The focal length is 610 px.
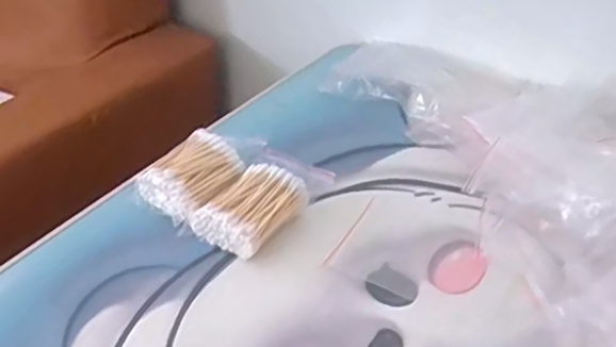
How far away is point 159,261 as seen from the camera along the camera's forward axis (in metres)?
0.446

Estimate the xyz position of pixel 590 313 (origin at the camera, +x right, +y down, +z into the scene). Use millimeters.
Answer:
(173, 86, 371)

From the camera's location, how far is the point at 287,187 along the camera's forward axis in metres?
0.458

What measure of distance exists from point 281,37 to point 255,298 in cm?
62.5

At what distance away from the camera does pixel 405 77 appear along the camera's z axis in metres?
0.590

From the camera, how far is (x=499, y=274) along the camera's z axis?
423mm

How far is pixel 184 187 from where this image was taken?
46.6cm

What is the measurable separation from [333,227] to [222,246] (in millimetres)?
86

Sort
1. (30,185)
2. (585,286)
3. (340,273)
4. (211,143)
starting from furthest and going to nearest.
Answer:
(30,185), (211,143), (340,273), (585,286)

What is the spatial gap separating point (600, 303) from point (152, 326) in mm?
286

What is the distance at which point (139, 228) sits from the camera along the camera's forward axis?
1.527 feet

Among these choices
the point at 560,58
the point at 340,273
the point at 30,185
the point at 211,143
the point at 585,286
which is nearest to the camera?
the point at 585,286

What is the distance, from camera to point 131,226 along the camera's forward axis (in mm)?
468

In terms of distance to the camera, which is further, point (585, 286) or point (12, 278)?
point (12, 278)

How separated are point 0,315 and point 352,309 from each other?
0.785 ft

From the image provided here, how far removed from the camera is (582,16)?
0.965 meters

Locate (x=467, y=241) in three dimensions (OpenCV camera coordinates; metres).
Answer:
(0.119, 0.050, 0.451)

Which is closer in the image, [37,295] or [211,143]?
[37,295]

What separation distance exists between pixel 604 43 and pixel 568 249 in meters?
0.666

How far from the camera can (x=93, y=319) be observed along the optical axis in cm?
41.1

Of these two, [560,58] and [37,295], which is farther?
[560,58]

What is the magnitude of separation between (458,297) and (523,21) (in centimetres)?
70.6

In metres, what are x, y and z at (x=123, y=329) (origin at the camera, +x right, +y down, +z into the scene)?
(-0.124, 0.104, 0.405)
